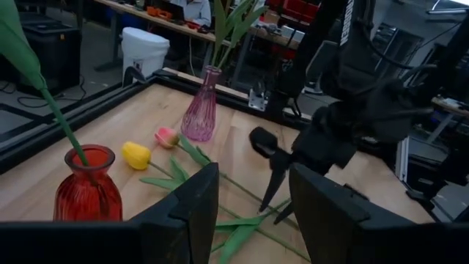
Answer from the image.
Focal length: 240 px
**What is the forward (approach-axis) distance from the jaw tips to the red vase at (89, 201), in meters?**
0.079 m.

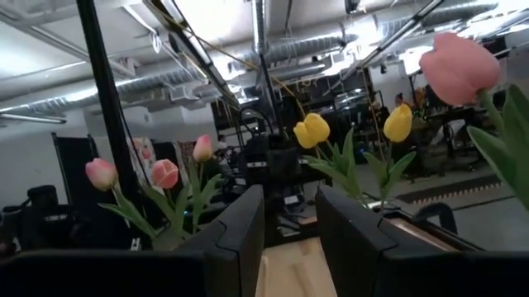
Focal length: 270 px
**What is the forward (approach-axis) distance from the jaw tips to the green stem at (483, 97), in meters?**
0.067 m.

